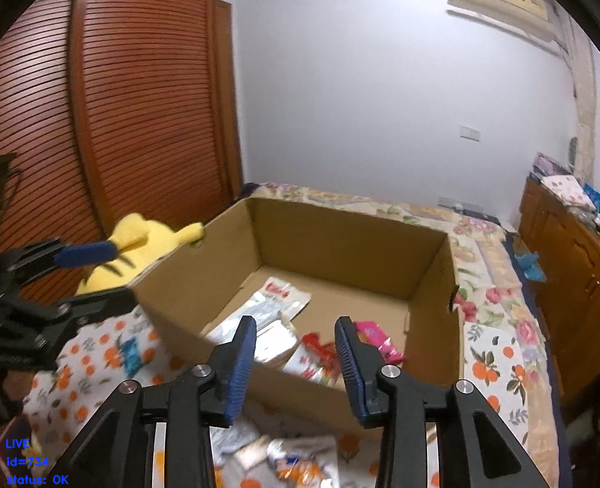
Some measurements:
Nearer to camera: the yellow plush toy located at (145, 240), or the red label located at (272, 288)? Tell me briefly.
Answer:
The red label, it seems.
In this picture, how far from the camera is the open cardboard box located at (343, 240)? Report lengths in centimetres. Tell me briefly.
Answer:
36.0 cm or so.
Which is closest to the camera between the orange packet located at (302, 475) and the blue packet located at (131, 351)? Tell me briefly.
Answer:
Looks like the orange packet.
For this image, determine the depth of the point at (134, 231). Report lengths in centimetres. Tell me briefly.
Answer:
Roughly 61.0 cm.
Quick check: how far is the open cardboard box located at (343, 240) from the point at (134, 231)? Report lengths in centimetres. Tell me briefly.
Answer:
I get 58.7 cm.
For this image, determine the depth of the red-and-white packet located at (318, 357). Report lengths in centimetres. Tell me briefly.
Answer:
It's 26.2 cm away.
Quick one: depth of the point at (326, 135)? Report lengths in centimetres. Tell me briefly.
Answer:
About 192.6 cm from the camera.
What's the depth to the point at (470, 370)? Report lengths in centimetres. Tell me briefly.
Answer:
24.5 cm from the camera.
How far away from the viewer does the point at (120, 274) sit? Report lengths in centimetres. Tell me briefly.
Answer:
Around 52.5 cm.
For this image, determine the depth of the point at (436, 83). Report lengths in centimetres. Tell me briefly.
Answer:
I'd estimate 137.8 cm.
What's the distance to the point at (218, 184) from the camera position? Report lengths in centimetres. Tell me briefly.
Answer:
I'd estimate 125.4 cm.
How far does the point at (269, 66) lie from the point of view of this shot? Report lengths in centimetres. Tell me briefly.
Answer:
It's about 173.9 cm away.
